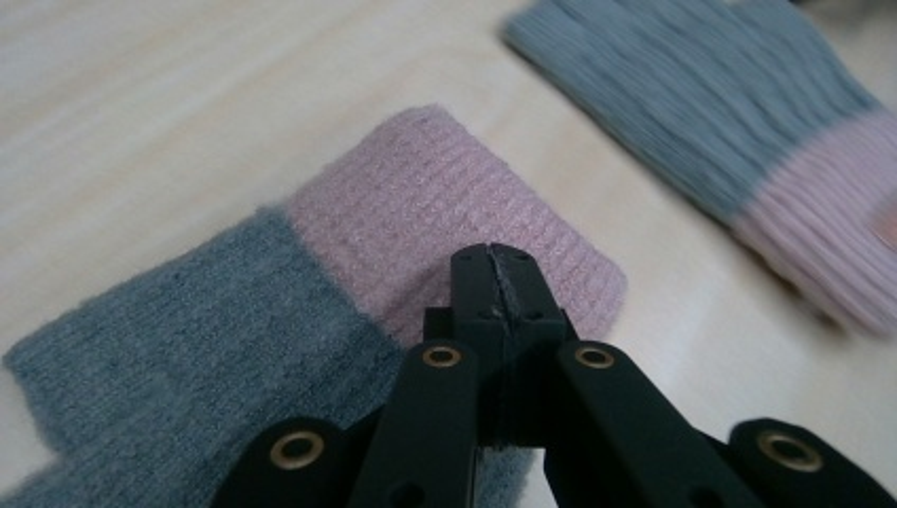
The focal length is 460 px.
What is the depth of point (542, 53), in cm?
16.1
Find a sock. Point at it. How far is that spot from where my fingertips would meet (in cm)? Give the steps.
Where the fingertips would meet: at (487, 284), depth ≈ 11.4 cm
Sock: at (257, 333), depth ≈ 9.3 cm
Forward = object depth - fingertip depth = 9.3 - 11.4 = -2.1 cm
Right of the fingertips ≈ -4.8 cm
Down from the fingertips ≈ 0.9 cm
Total distance = √(forward² + right² + down²) = √((-2.1)² + (-4.8)² + 0.9²) = 5.3 cm
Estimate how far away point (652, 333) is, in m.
0.130
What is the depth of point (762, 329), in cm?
13.7
